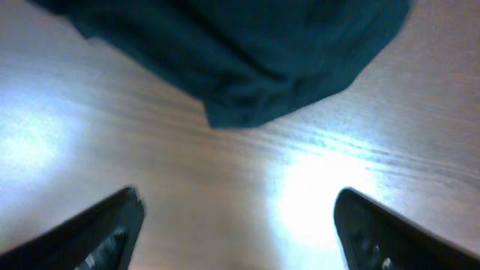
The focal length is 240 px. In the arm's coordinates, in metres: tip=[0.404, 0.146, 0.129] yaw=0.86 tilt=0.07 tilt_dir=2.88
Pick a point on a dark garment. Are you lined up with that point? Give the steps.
Dark garment: at (260, 55)
Where the gripper would land: (243, 118)
Gap right in the image ≈ 0.014 m
Gap up in the image ≈ 0.056 m
Image right, in the arm's axes = (cos(yaw), sin(yaw)) = (cos(0.86), sin(0.86)) = (0.652, 0.758)
Image up, in the arm's axes = (-sin(yaw), cos(yaw)) = (-0.758, 0.652)
Move = gap right · image right + gap up · image up = 0.014 · (0.652, 0.758) + 0.056 · (-0.758, 0.652) = (-0.033, 0.047) m
Target = tip + move = (0.404, 0.146) + (-0.033, 0.047) = (0.371, 0.193) m
Distance to move = √((-0.033)² + 0.047²) = 0.057 m
Lined up (within 0.02 m)? 0.057 ≥ 0.02, so no
